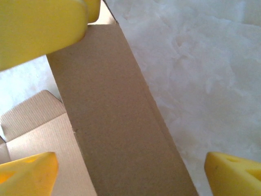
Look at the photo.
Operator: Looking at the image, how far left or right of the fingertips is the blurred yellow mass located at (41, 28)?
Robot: Looks like 0.03 m left.
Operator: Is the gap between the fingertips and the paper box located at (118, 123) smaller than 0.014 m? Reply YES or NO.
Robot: NO.
